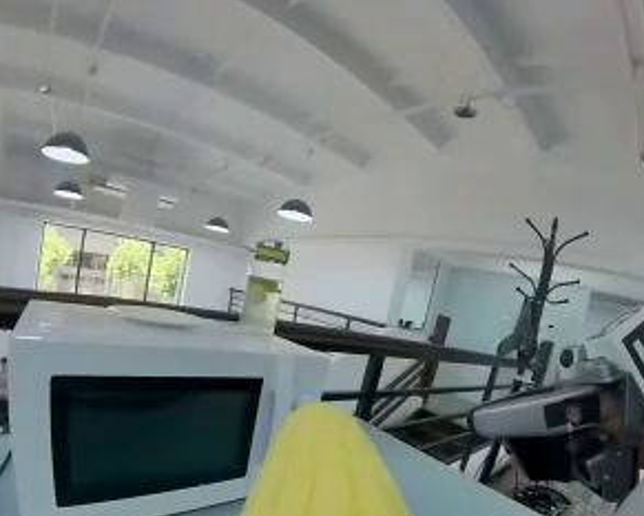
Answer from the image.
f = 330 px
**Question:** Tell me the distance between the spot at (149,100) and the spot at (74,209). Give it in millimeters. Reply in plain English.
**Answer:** The distance from the spot at (149,100) to the spot at (74,209) is 2813 mm.

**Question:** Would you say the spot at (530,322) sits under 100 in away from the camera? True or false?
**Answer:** true

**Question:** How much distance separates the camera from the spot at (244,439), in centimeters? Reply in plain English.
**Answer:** From where the picture was taken, the spot at (244,439) is about 42.1 cm away.

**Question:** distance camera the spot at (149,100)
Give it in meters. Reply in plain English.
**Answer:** From the lens, the spot at (149,100) is about 4.749 m away.

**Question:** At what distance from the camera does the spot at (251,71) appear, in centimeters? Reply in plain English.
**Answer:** The camera sees the spot at (251,71) at a depth of 422.8 cm.

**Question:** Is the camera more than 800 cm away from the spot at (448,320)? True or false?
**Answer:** false

